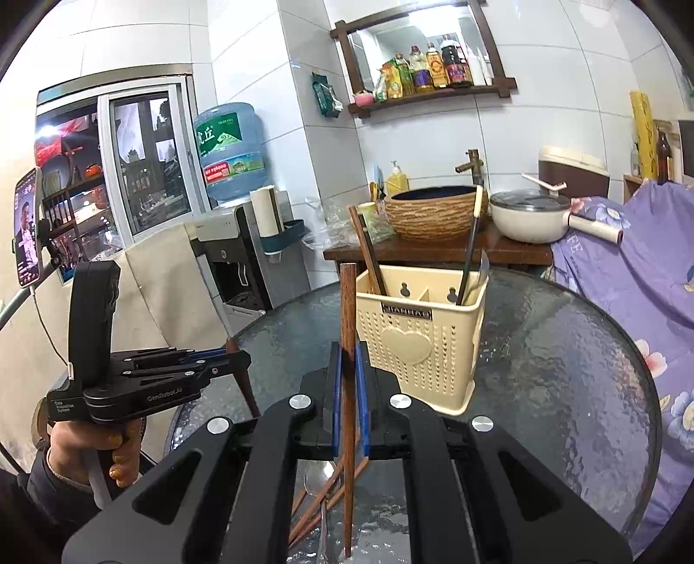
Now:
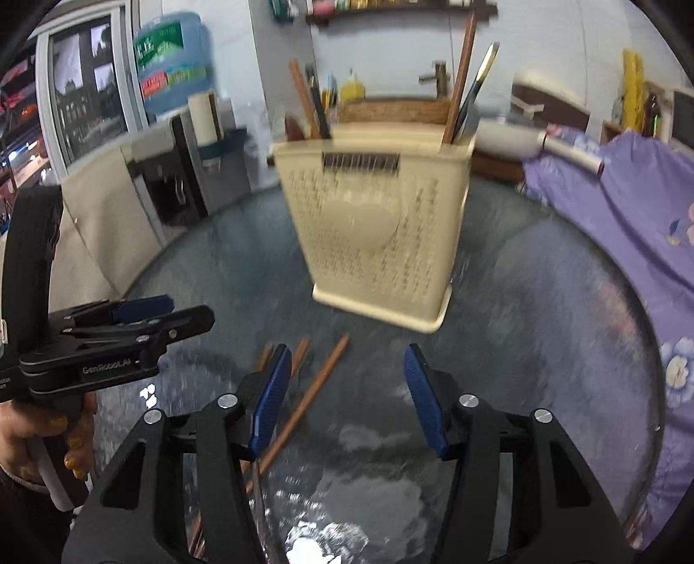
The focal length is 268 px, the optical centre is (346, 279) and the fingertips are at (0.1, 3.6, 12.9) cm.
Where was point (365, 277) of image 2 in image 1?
[409, 380]
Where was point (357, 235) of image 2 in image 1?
[404, 354]
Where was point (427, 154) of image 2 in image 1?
[449, 308]
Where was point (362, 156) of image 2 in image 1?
[408, 308]
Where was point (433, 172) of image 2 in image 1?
[453, 318]
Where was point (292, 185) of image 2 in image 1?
[360, 318]
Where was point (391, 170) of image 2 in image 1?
[427, 316]
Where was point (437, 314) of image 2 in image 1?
[463, 403]
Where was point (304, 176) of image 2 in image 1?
[368, 313]
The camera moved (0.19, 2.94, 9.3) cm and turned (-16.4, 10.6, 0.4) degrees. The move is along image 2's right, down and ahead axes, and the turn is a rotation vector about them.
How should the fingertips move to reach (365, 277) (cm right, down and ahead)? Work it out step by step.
Match in image 1: (409, 380)
Lens distortion: too large to triangulate
Estimated depth ≈ 22.2 cm
Right of the camera = (x - centre x) · depth / focal length = (365 - 346) · 22.2 / 268 = 1.6 cm
Down from the camera = (y - centre y) · depth / focal length = (277 - 279) · 22.2 / 268 = -0.2 cm
Offset = (right, down, depth) - fingertips = (1.6, -0.2, 22.2) - (0.1, 3.6, 12.9) = (1.5, -3.8, 9.3) cm
Is that point where the fingertips would close? no
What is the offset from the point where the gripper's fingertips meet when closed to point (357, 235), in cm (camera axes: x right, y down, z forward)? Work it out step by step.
Match in image 1: (404, 354)
Lens distortion: too large to triangulate
Estimated depth ≈ 19.5 cm
Right of the camera = (x - centre x) · depth / focal length = (357 - 346) · 19.5 / 268 = 0.8 cm
Down from the camera = (y - centre y) · depth / focal length = (235 - 279) · 19.5 / 268 = -3.2 cm
Offset = (right, down, depth) - fingertips = (0.8, -3.2, 19.5) - (0.1, 3.6, 12.9) = (0.7, -6.8, 6.6) cm
Is that point where the fingertips would close? no
